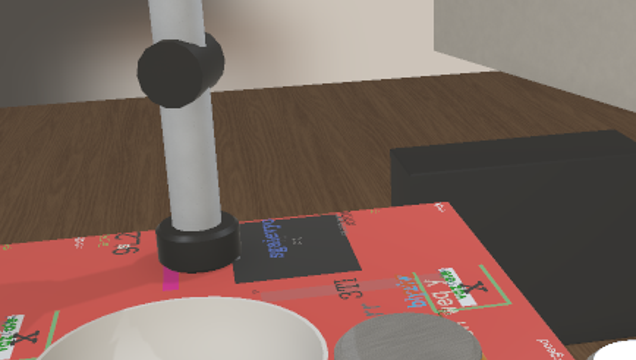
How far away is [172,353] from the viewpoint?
0.658 m

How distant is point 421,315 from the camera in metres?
0.499

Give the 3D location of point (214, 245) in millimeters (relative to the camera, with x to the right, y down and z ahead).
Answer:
(-90, 57, 827)

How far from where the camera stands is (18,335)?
74.1 cm

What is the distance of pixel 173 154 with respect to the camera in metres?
0.816

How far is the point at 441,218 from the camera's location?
0.929 metres

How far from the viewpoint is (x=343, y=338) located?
479 mm

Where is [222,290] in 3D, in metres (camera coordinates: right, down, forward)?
(-0.080, 0.093, 0.799)

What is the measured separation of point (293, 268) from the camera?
32.83 inches

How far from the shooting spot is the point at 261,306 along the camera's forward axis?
2.143 ft

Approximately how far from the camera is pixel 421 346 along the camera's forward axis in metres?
0.467
